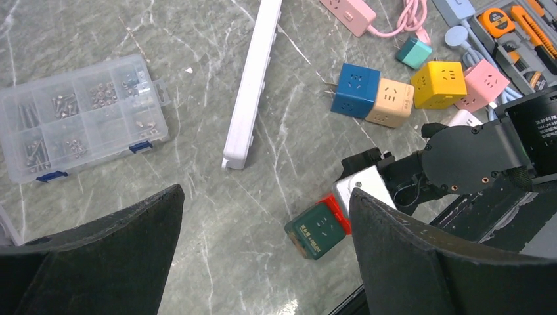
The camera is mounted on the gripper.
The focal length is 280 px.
How far must the jaws travel forward to reach the level of the white power strip located at (252, 84)?
~244 mm.

Estimate how much forward motion is left before the fingertips come level with the beige cube located at (391, 109).
~251 mm.

For alignment with the white power strip located at (252, 84), what lateral step should the arm take?
Left by 31 mm.

How much left-right adjustment before the fingers are lined up with the dark green cube plug located at (314, 230)?
Right by 53 mm.

The beige cube located at (391, 109) sideways from the fingers: how far?
Right by 177 mm.

Need depth of the dark green cube plug located at (314, 230) from the camera.
~370 mm.

